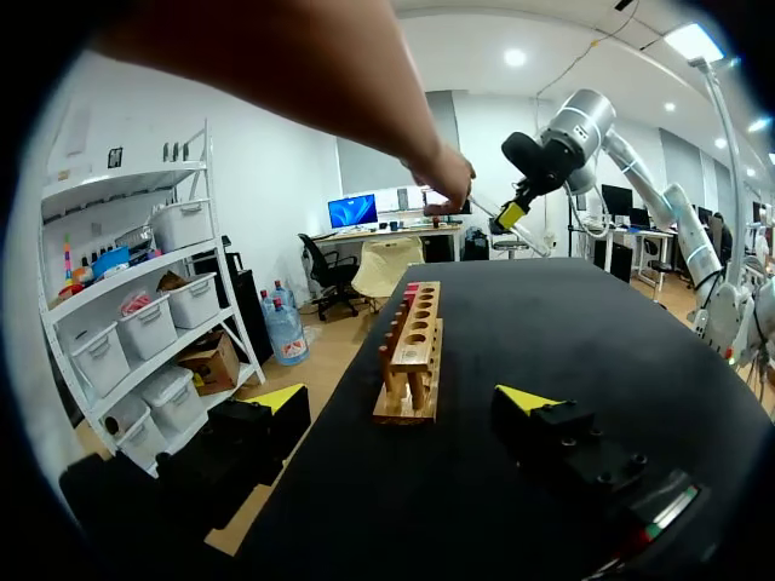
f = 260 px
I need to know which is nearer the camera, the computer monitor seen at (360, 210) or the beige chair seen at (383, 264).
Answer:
beige chair
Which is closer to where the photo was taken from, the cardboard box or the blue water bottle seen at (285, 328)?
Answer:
cardboard box
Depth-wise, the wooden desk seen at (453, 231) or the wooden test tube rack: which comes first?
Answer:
wooden test tube rack
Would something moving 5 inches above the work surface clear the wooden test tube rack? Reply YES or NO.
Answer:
YES
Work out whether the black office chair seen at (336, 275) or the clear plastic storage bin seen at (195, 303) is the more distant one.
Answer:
black office chair
